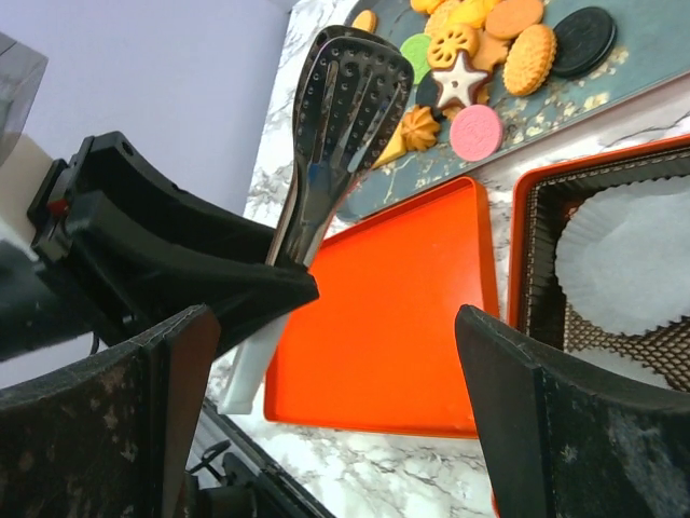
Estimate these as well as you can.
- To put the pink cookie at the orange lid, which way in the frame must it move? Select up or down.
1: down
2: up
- 1
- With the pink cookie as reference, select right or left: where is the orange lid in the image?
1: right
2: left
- 2
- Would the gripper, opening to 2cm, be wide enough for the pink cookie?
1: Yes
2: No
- 2
